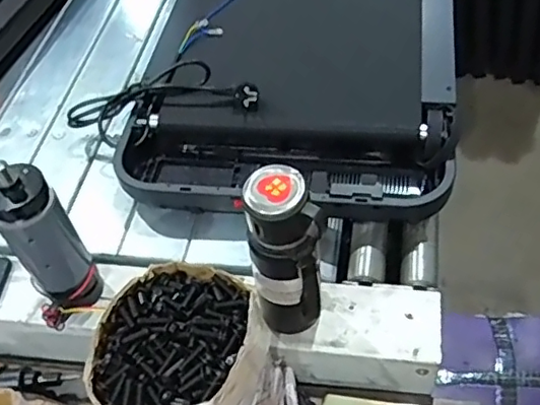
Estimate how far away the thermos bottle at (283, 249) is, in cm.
66.3
